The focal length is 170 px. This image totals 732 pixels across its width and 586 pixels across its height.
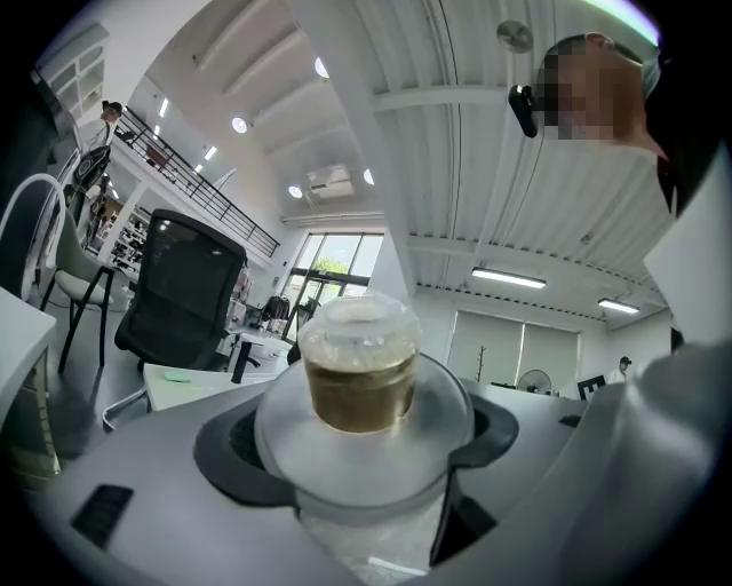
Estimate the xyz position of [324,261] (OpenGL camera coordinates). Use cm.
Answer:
(-142.5, 113.0, -600.9)

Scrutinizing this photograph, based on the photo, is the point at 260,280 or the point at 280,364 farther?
the point at 260,280

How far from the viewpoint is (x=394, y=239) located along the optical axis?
7.938ft

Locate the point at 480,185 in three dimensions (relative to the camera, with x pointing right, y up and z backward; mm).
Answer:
(1194, 1100, -1407)

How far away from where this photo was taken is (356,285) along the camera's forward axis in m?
5.202

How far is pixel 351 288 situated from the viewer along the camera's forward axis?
5.231 meters

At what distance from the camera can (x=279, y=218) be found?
6501 mm

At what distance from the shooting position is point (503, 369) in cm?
308.1

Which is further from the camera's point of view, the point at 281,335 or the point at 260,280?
the point at 260,280

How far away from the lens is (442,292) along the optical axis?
3.990m

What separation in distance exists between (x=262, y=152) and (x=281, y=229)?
10.450 ft

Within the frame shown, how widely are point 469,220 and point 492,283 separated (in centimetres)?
176.8

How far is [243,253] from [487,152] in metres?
1.938

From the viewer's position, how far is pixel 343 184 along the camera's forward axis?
489.2 centimetres

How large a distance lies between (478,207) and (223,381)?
100.19 inches

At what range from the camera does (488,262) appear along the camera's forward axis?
2.428 m

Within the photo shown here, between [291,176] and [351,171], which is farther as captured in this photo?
[291,176]

